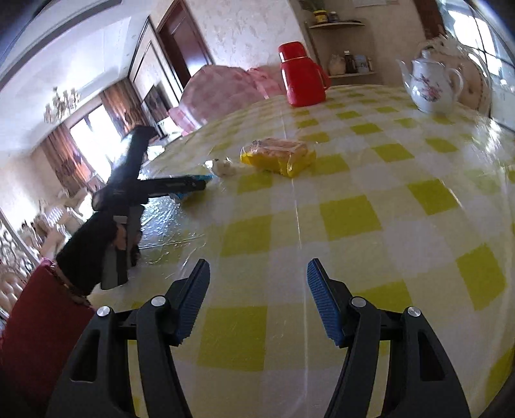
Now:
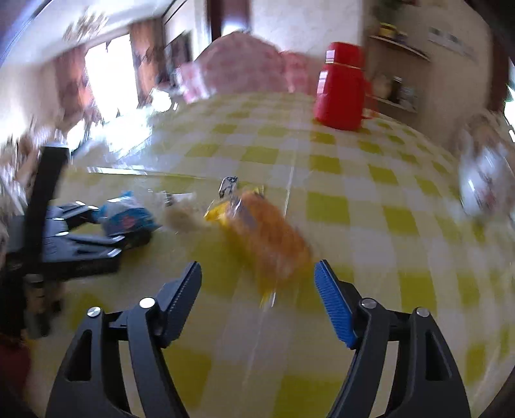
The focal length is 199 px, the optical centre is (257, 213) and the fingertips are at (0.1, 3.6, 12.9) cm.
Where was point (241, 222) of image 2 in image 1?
[261, 146]
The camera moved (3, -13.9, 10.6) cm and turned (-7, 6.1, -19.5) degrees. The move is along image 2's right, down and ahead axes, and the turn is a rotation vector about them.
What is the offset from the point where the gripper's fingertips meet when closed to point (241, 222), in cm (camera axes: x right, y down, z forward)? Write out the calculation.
Same point in image 1: (261, 146)
Lens distortion: small
With the camera's turn undone = (261, 146) rotated by (7, -6.1, 19.5) degrees = (267, 120)
Parallax in y = 120 - 222 = -102 px
Pixels from centre = 120 - 213 = -93 px
Depth = (focal length * move down - pixels from centre * move ahead) / parallax = (199 * (-13.9) - (-93) * 10.6) / (-102) = (-2766.1 - (-985.8)) / (-102) = -1780.3 / (-102) = 17.5 cm
Right of the camera = (x - centre x) * depth / focal length = (241 - 257) * 17.5 / 199 = -1.4 cm
Down from the camera = (y - centre y) * depth / focal length = (222 - 213) * 17.5 / 199 = 0.8 cm
From the fingertips = (right, down, depth) - fingertips = (-1.4, 0.8, 17.5) - (0.1, 3.6, 12.9) = (-1.5, -2.8, 4.6) cm
Between the fingers? no
